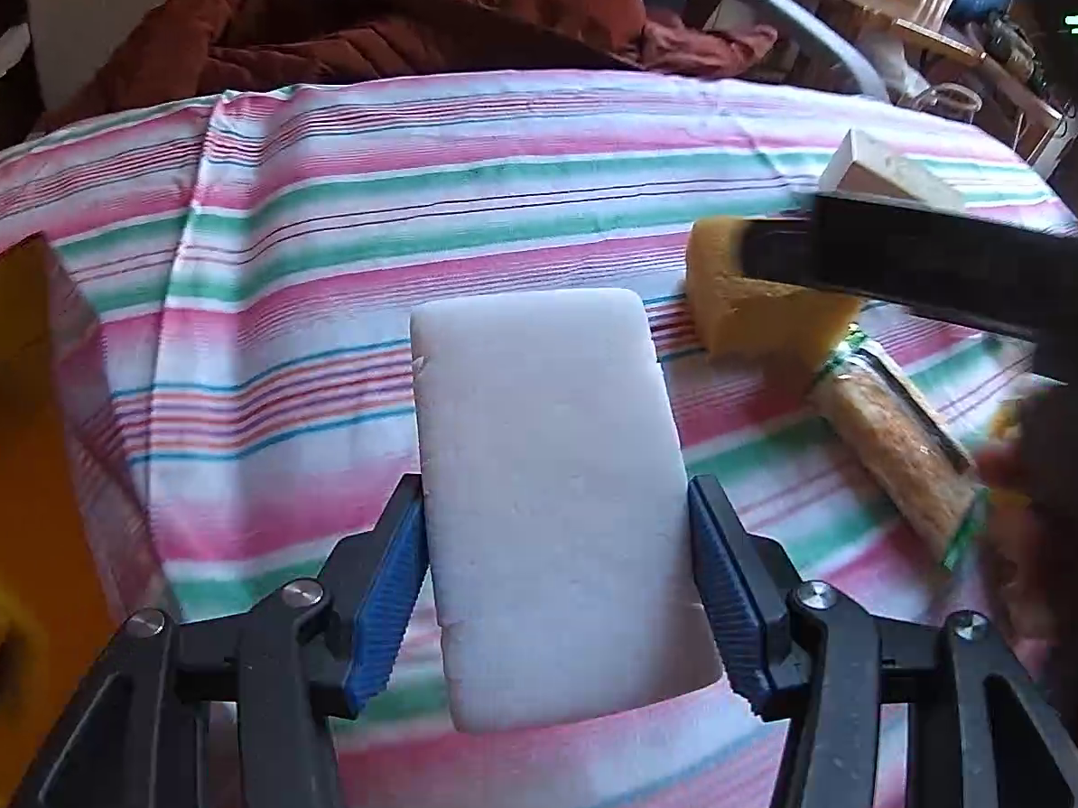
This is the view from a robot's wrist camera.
[INFO] the white rectangular sponge located at (567, 606) - width (cm): 6
[INFO] true distance the yellow sponge located at (742, 316) to the white rectangular sponge located at (567, 606) (cm): 14
[INFO] shallower of the yellow sponge located at (742, 316) and the white rectangular sponge located at (567, 606): white rectangular sponge
